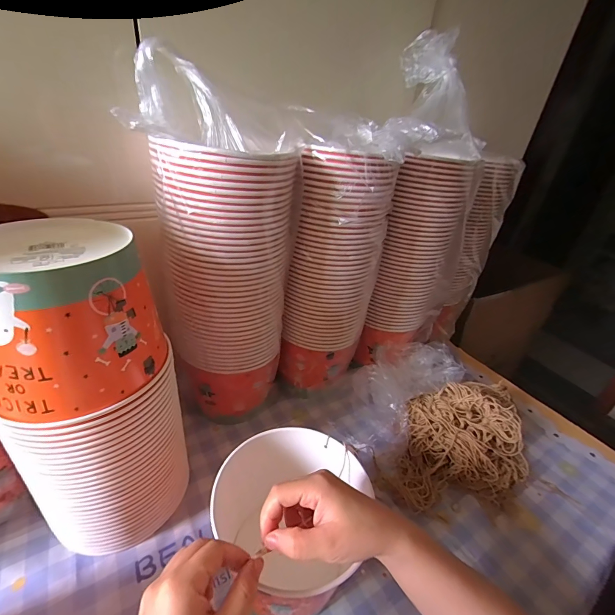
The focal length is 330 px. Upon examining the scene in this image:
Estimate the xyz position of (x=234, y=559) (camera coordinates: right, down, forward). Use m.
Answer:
(-0.056, 0.193, 0.249)

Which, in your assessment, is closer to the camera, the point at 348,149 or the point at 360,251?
the point at 348,149

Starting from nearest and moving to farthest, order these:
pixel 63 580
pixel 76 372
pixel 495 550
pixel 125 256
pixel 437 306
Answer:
pixel 76 372
pixel 125 256
pixel 63 580
pixel 495 550
pixel 437 306

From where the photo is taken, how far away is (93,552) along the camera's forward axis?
379 mm

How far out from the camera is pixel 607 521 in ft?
1.627

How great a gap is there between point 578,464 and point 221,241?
720mm

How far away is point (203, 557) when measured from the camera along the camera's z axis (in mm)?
234

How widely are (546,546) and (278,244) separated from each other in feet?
1.817

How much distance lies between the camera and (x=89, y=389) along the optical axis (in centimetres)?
27.8

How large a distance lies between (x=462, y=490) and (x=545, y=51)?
40.17 inches

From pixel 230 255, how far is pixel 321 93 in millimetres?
552

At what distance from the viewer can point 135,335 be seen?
0.299 meters

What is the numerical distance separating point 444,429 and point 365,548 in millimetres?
322

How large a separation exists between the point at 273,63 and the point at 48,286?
2.527ft

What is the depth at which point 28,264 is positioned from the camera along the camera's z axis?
10.17 inches

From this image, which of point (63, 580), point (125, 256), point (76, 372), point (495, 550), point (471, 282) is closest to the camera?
point (76, 372)

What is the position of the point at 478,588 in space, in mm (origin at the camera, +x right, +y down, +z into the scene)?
(152, 250, 289)

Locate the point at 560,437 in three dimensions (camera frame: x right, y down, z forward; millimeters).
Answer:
(492, 252, 633)

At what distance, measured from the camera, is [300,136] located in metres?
0.405

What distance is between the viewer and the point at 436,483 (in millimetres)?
505

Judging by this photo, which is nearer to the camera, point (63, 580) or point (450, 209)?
point (63, 580)

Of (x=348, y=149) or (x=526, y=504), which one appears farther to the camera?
(x=526, y=504)

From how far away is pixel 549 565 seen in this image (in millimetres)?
431
